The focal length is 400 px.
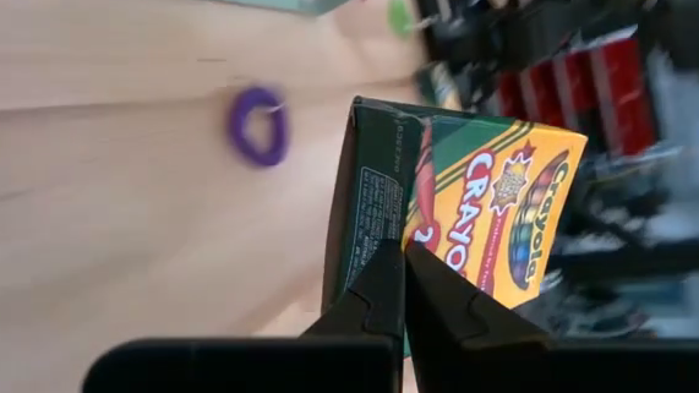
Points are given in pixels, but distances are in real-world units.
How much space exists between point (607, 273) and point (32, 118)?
66.0 cm

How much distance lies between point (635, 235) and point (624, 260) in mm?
38

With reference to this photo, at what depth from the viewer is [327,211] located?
310 mm

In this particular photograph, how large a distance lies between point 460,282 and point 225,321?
0.560 ft

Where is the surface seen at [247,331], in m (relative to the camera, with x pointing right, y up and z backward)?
(-0.057, -0.076, -0.226)

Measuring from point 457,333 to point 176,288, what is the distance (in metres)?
0.17

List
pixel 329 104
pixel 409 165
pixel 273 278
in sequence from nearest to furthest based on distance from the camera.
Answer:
pixel 409 165
pixel 273 278
pixel 329 104

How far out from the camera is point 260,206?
9.93 inches

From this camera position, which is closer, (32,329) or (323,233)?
(32,329)

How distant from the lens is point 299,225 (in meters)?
0.28

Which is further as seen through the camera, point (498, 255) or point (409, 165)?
point (498, 255)

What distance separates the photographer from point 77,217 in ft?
0.54

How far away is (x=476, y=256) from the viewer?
12.6 cm

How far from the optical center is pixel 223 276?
8.61 inches

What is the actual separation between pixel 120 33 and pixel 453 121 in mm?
175

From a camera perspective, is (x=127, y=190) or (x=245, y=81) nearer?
(x=127, y=190)

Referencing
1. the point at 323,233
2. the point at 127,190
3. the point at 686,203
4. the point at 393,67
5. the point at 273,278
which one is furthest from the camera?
the point at 686,203

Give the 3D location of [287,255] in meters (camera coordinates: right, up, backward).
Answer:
(-0.041, -0.039, -0.263)

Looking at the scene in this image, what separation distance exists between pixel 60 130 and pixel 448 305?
0.567 feet

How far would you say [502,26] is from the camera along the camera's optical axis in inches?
21.19

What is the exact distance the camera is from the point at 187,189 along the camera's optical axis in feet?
0.69

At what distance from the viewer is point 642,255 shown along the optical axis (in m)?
0.53

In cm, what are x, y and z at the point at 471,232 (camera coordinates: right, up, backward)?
(3.8, -1.1, -12.1)
